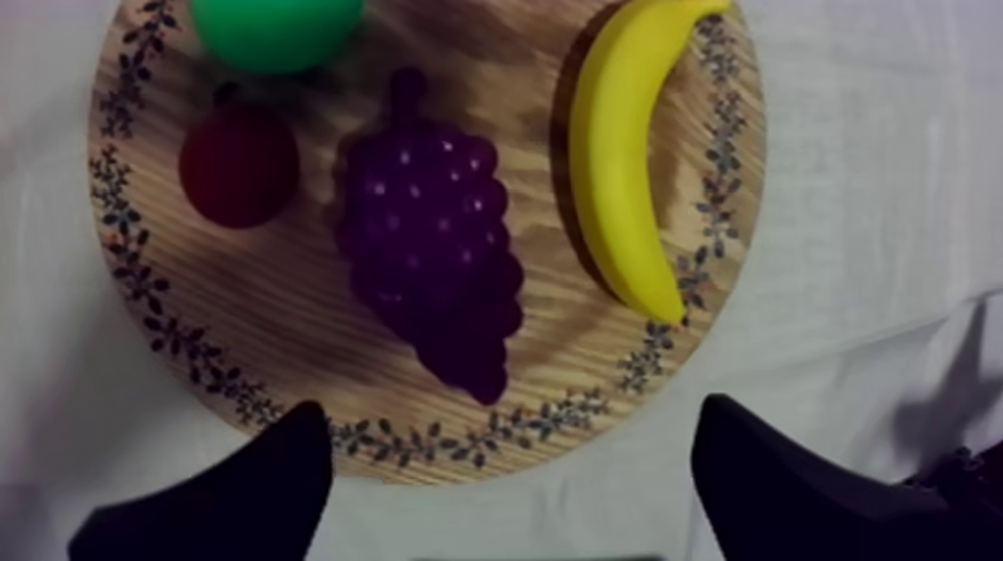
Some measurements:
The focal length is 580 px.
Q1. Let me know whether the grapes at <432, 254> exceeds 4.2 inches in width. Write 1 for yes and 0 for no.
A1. 0

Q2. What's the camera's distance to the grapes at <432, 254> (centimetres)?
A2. 20.7 centimetres

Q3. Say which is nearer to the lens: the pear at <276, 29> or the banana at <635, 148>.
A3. the pear

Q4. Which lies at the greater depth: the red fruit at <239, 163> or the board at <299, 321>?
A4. the board

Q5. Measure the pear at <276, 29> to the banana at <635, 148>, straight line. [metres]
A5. 0.145 metres

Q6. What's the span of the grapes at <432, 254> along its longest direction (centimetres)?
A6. 12.8 centimetres

